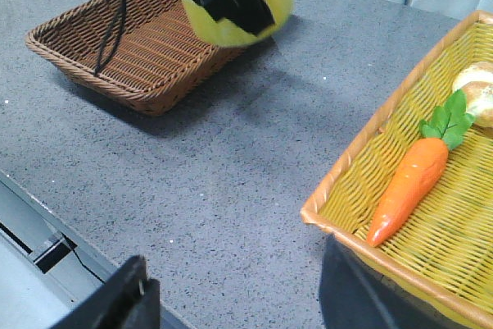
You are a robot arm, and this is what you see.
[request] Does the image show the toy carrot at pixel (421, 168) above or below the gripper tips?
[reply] above
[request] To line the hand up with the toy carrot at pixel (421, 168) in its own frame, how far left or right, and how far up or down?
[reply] right: 0.179m, then down: 0.063m
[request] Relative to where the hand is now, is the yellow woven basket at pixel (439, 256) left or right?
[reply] right
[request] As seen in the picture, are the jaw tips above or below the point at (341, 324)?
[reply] above
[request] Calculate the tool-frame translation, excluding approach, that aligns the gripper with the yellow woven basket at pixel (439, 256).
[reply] right: 0.183m, then down: 0.127m
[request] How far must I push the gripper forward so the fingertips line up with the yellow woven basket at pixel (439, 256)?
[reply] 0.216m
